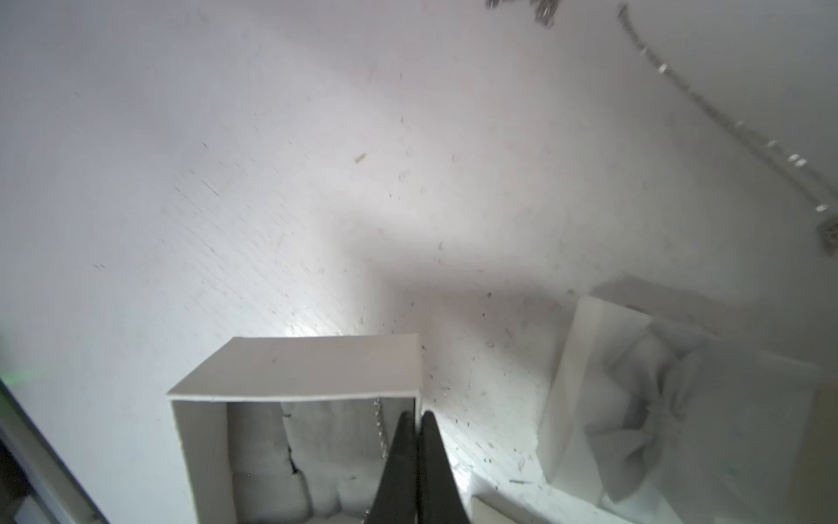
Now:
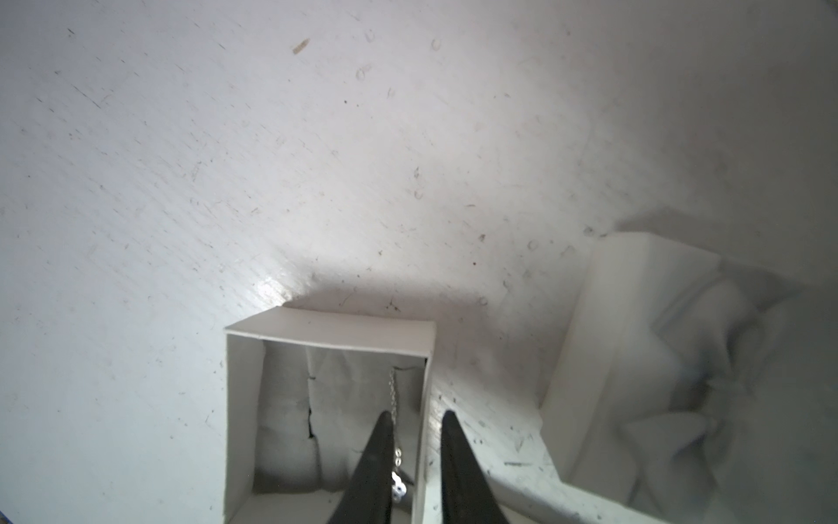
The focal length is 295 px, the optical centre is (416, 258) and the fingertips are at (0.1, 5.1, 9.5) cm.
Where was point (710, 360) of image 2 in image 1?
[647, 392]
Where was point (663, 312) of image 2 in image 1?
[613, 356]
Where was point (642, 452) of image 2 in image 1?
[600, 456]
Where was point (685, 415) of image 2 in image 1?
[631, 432]
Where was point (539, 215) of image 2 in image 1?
[532, 279]
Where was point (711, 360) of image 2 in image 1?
[648, 392]
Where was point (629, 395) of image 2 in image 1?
[593, 416]
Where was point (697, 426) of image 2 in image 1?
[639, 439]
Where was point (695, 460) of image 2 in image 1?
[639, 464]
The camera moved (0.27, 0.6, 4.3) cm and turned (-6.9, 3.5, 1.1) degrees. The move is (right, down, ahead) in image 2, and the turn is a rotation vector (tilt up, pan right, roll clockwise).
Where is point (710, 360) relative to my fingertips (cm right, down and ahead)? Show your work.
In image 1: (647, 392)
Lens distortion: small
Corrected for the turn = (647, 392) rotated by (6.9, -3.5, -1.1) degrees = (612, 343)
Parallax in x = 612 - 710 = -98 px
Pixels from centre = 612 - 416 = 196 px
Depth = (focal length * move right - pixels from centre * move ahead) / parallax = (295 * 0.27 - 196 * 4.3) / (-98) = (79.65 - 842.8) / (-98) = -763.15 / (-98) = 7.8 cm
Right of the camera: about 7.8 cm
Down from the camera: about 2.5 cm
From the fingertips = (right, down, depth) - fingertips = (7.8, 2.5, 7.8) - (0.1, 5.1, 9.5) = (7.7, -2.6, -1.7) cm
Between the fingers? no
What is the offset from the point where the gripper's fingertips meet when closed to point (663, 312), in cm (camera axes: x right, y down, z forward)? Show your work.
In image 1: (613, 356)
Lens distortion: small
Corrected for the turn = (613, 356) rotated by (6.9, -3.5, -1.1) degrees = (584, 312)
Parallax in x = 584 - 663 = -79 px
Pixels from centre = 584 - 416 = 168 px
Depth = (focal length * move right - pixels from centre * move ahead) / parallax = (295 * 0.27 - 168 * 4.3) / (-79) = (79.65 - 722.4) / (-79) = -642.75 / (-79) = 8.1 cm
Right of the camera = (x - centre x) * depth / focal length = (663 - 416) * 8.1 / 295 = 6.8 cm
Down from the camera = (y - centre y) * depth / focal length = (312 - 258) * 8.1 / 295 = 1.5 cm
From the fingertips = (right, down, depth) - fingertips = (6.8, 1.5, 8.1) - (0.1, 5.1, 9.5) = (6.7, -3.6, -1.4) cm
Between the fingers? no
